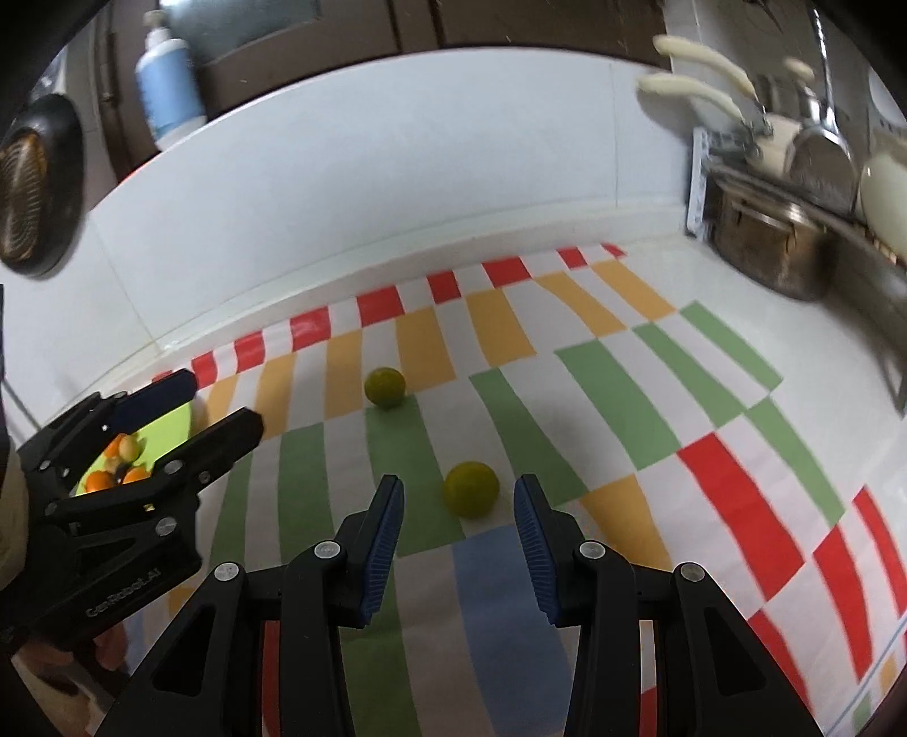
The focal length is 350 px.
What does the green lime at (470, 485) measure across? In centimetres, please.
Approx. 2.8 centimetres.
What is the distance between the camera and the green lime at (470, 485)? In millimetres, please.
Approx. 166 millimetres.
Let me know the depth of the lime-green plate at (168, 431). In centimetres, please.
Approx. 24.6 centimetres.
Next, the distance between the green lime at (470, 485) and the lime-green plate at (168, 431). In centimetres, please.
Approx. 29.2 centimetres.
